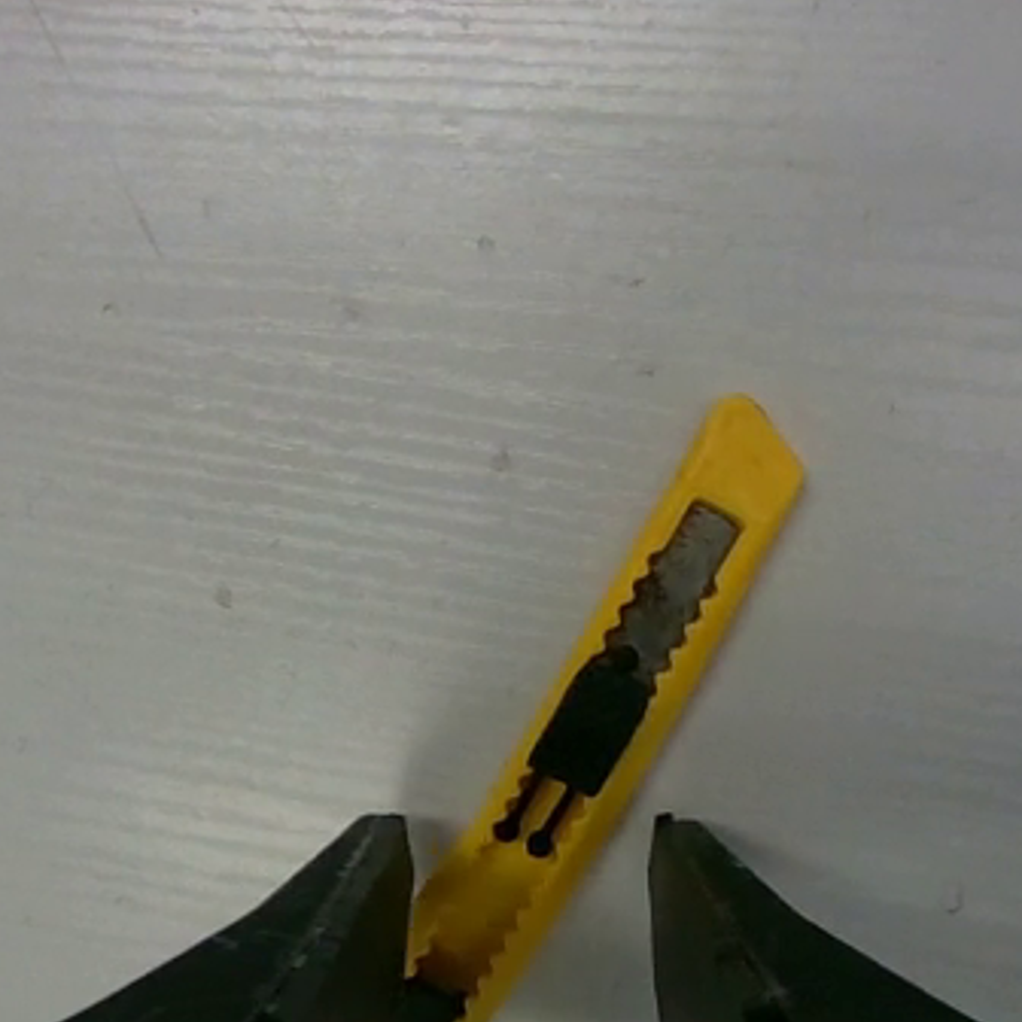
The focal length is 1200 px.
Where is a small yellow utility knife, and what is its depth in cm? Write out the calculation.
Pixel: (491, 898)
Opposite edges: (528, 736), (627, 796)
Size in the image = √((627 − 528)² + (796 − 736)²) = 116 px
Physical size ≈ 1.4 cm
Depth = focal length × physical size ÷ size in the image = 1200 × 1.4 ÷ 116 = 14.5 cm
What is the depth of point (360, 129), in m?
0.137
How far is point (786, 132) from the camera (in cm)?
13.1
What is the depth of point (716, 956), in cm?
9.8
